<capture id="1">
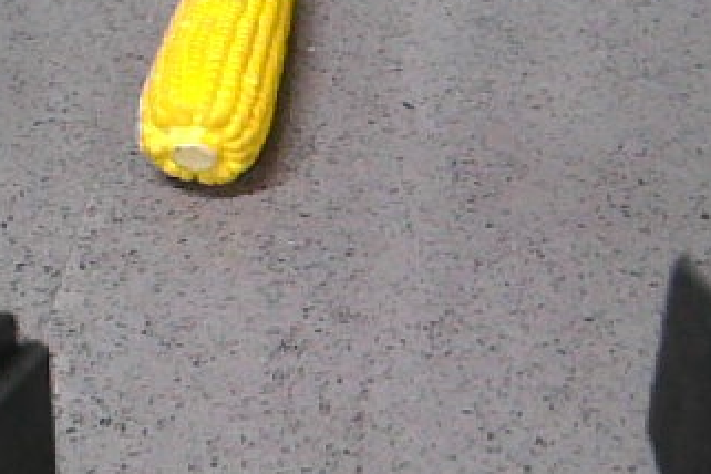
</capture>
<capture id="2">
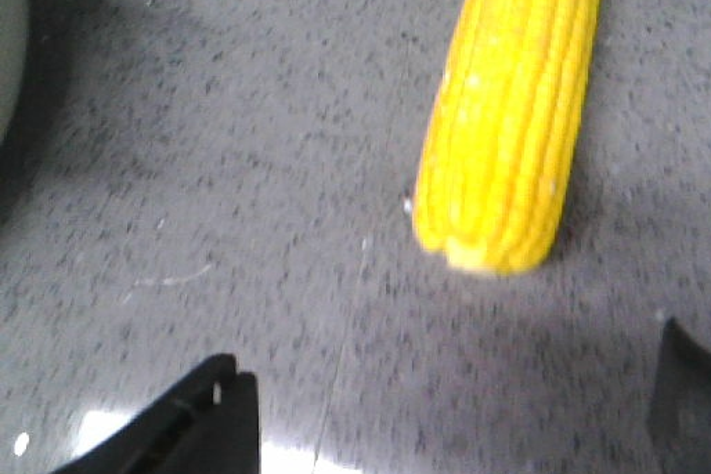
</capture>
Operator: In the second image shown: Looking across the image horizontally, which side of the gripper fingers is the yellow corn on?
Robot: right
